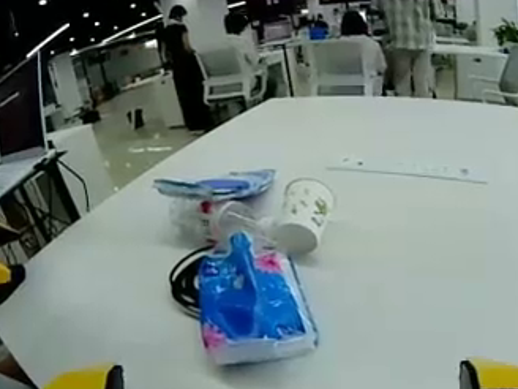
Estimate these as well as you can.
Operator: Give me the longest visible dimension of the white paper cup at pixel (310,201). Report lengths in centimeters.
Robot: About 9.5 centimeters
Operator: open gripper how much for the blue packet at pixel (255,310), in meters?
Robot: About 0.101 meters
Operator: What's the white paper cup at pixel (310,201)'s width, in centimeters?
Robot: About 5.5 centimeters
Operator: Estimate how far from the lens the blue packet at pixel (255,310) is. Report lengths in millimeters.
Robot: About 290 millimeters
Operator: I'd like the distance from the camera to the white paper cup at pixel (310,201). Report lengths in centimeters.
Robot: About 40.5 centimeters
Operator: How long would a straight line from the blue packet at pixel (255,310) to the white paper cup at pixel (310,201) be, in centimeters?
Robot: About 16.5 centimeters
